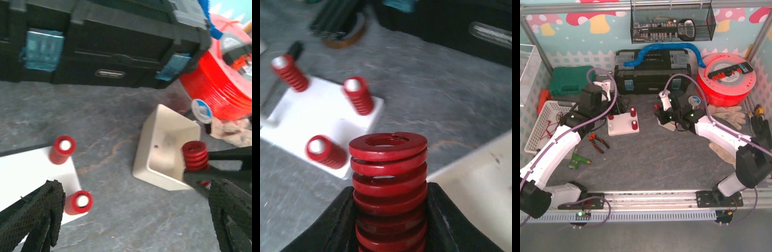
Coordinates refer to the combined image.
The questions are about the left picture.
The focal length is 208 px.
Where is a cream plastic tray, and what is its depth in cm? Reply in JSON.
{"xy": [164, 149], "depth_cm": 46.6}
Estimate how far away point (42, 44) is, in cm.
27.9
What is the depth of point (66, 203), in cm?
9.2
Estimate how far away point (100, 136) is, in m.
0.403
